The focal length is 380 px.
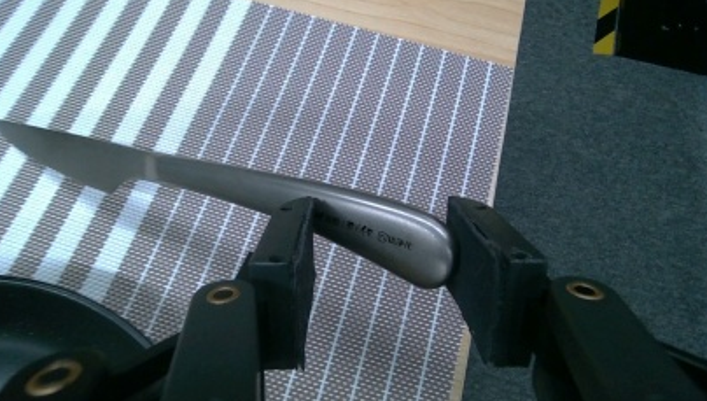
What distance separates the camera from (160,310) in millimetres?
161

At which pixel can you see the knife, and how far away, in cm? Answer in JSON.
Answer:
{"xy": [240, 188], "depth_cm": 12.8}

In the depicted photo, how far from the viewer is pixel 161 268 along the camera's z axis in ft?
0.547

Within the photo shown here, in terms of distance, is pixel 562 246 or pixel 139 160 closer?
pixel 139 160

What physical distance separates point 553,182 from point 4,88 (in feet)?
3.129

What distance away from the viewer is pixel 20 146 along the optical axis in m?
0.182

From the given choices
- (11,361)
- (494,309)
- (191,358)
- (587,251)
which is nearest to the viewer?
(191,358)

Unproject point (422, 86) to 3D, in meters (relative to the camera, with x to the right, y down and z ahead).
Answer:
(0.037, -0.060, 0.202)

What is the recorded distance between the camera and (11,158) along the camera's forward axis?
182mm

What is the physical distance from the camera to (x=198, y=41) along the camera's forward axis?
20.7 cm

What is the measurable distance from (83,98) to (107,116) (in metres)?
0.018

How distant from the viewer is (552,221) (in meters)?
0.861

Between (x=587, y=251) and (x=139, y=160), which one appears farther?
(x=587, y=251)

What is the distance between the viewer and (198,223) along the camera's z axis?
0.174m

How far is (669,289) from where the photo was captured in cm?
81.9

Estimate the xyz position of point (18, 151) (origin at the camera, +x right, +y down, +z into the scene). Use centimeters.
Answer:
(-16.5, -2.4, 18.3)

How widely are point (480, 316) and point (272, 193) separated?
0.071 metres

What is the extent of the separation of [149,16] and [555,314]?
24.4 centimetres
